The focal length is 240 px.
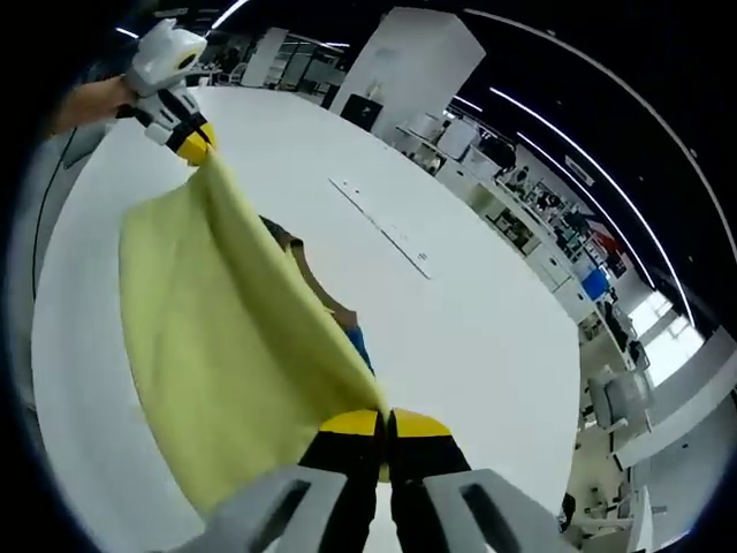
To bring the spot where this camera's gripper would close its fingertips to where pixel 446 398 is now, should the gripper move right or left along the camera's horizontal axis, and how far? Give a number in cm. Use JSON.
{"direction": "right", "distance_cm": 6.1}

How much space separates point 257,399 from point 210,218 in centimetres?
15.2

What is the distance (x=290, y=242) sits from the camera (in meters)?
0.28

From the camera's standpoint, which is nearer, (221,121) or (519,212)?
(221,121)

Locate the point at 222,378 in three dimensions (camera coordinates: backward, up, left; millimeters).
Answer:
(-134, -56, 108)

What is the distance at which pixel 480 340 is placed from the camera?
34.6 cm

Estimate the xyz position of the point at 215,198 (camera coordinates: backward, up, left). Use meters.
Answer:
(-0.162, 0.084, 0.143)

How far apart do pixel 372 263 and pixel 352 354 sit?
22.7 cm

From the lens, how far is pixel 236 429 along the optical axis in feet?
0.41

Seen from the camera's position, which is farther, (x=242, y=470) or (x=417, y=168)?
(x=417, y=168)

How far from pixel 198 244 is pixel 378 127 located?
110.00 inches

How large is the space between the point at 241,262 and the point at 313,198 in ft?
0.89

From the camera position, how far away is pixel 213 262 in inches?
6.08

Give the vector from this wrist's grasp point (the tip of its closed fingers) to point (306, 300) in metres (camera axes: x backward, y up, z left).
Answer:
(-0.006, 0.053, 0.054)

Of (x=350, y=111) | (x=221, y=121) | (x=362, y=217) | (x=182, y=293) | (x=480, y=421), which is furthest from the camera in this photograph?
(x=350, y=111)

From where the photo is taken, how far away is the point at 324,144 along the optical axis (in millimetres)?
608

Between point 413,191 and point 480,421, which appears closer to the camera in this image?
point 480,421

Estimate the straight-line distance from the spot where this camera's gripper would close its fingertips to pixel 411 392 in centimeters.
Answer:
11.6

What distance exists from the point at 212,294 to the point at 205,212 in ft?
0.26

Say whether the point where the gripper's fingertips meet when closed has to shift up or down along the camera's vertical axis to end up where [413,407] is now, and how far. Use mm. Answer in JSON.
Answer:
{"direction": "down", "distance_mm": 55}

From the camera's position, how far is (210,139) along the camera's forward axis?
0.582 ft

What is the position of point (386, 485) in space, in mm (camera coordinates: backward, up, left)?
(-155, -156, -4)

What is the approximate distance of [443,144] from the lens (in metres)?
1.99

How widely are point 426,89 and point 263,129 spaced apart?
2.68m

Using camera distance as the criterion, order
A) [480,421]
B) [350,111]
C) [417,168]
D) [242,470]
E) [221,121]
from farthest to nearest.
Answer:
[350,111]
[417,168]
[221,121]
[480,421]
[242,470]

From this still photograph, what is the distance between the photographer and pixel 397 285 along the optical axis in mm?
334

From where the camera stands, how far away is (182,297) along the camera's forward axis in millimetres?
143
